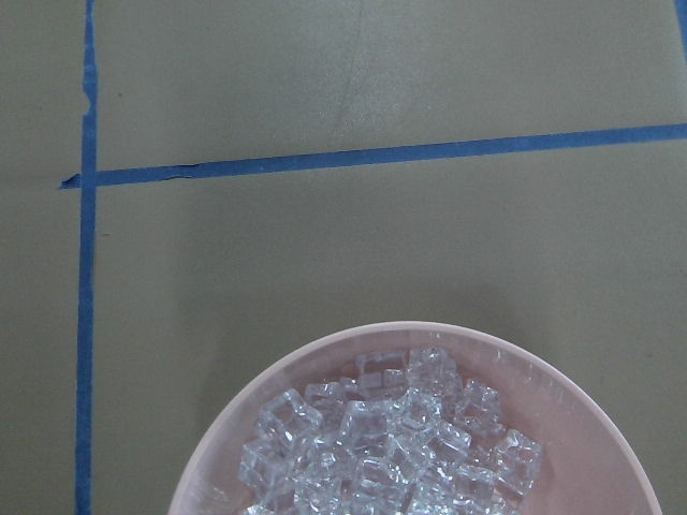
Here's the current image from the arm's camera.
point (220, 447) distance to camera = 21.5 cm.
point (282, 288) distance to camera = 31.3 cm.
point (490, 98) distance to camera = 32.9 cm.
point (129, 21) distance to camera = 34.4 cm.
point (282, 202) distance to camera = 32.1 cm.
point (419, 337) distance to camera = 21.7 cm.
